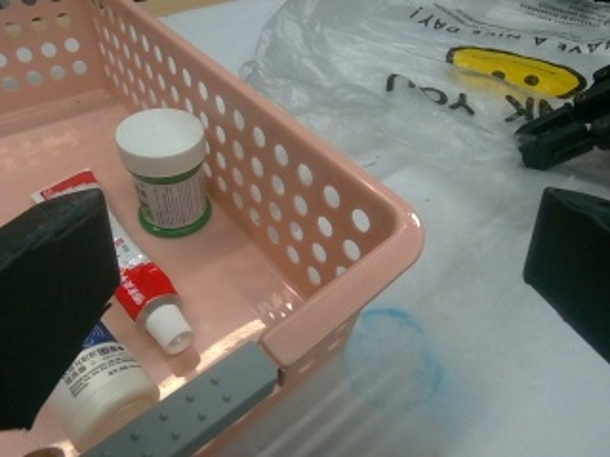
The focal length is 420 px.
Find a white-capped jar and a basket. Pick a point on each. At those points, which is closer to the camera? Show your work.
White-capped jar: at (159, 134), depth ~ 19.0 cm
Basket: at (16, 99), depth ~ 27.5 cm
Compare the depths: 19.0 < 27.5
Closer to the camera: white-capped jar
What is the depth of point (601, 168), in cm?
29.1
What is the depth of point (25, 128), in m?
0.271
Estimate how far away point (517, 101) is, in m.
0.340
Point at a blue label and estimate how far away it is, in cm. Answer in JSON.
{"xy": [105, 337], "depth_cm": 15.1}
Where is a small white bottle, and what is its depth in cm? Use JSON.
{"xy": [105, 391], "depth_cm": 13.5}
